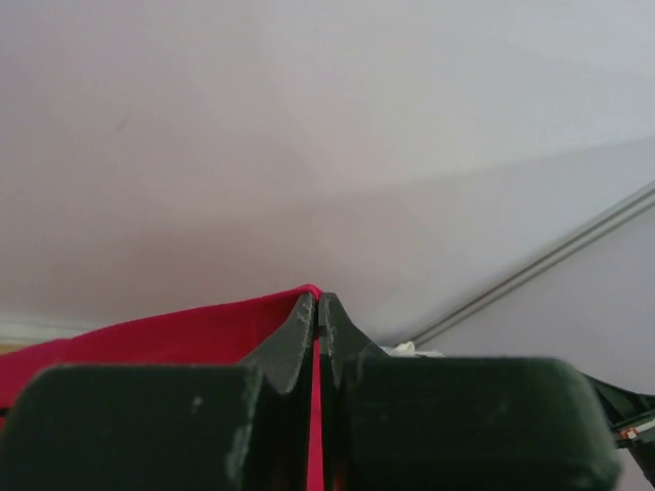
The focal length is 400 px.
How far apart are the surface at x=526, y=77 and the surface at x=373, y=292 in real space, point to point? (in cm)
45.8
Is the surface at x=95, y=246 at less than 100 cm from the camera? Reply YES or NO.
YES.
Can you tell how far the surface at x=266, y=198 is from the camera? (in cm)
51.5
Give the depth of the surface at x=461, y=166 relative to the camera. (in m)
0.562
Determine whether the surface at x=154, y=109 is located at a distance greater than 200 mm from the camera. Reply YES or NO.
YES.
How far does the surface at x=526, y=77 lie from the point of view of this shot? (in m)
0.465
